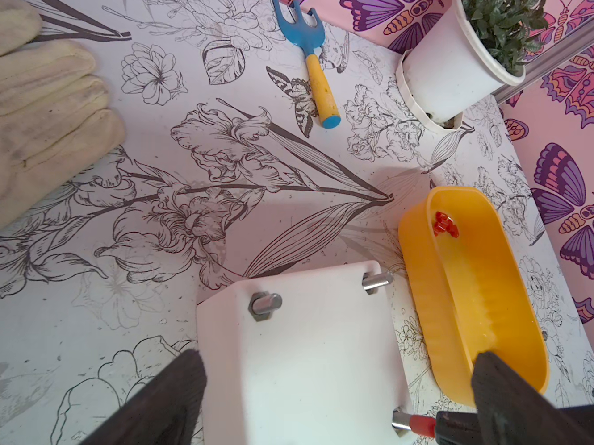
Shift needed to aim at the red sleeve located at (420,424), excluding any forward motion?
right: 4.6 centimetres, down: 10.0 centimetres
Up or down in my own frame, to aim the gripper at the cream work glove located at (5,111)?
up
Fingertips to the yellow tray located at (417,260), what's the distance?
about 28.4 centimetres
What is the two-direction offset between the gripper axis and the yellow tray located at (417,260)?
right: 9.3 centimetres, down: 13.8 centimetres
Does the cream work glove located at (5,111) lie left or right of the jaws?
left
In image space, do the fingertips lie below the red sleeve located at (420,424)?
no
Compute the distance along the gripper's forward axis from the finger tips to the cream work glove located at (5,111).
about 15.2 centimetres
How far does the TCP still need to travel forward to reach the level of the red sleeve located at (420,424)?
about 3.8 centimetres
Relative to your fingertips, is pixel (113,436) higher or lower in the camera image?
lower
